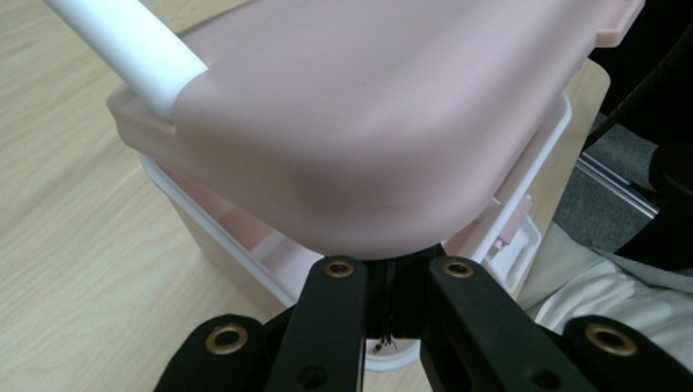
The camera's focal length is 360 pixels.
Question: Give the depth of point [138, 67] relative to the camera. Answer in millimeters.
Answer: 105 mm.

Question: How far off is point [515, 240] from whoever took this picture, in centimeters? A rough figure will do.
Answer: That's 20 cm.

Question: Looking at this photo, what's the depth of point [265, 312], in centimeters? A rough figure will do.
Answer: I'd estimate 25 cm.

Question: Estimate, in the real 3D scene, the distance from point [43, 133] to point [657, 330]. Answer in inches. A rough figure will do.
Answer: Straight line: 22 in.

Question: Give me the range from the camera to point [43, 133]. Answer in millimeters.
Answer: Depth: 285 mm.

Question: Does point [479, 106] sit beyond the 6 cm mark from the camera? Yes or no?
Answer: Yes

